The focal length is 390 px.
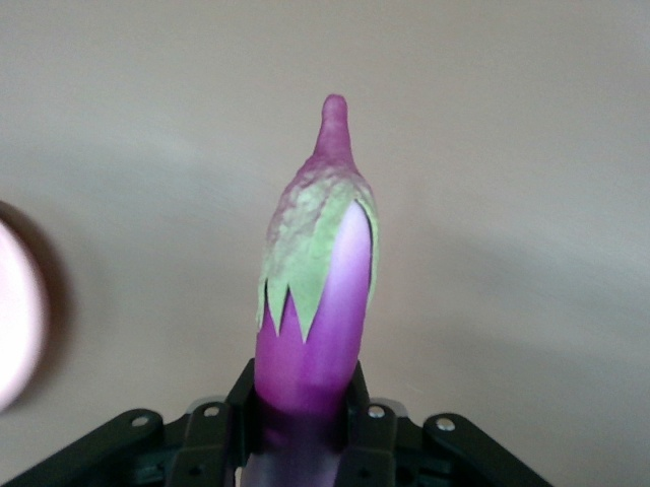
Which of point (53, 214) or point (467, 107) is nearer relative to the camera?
point (467, 107)

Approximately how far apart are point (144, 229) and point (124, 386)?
13.3 centimetres

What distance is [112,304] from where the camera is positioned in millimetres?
324

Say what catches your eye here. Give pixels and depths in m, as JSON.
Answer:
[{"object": "pink plate", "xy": [15, 314], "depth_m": 0.326}]

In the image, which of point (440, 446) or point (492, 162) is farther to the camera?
point (492, 162)

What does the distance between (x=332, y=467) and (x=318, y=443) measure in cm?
1.1

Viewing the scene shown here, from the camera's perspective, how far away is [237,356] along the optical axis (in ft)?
1.032

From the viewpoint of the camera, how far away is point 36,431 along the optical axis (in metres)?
0.341

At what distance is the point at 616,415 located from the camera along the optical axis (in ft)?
0.927

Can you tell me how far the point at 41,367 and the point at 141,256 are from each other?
0.138 metres

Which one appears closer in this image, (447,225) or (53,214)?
(447,225)

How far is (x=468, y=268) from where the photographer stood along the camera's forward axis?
0.288m

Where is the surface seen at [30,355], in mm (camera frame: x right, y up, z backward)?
(-243, -88, -318)

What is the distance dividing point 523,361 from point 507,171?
0.457ft

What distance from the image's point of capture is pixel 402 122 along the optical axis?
286mm

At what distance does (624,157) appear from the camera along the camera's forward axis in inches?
10.60

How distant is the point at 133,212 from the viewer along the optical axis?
31.7cm

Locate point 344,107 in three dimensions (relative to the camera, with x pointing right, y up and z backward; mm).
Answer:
(6, 51, -141)
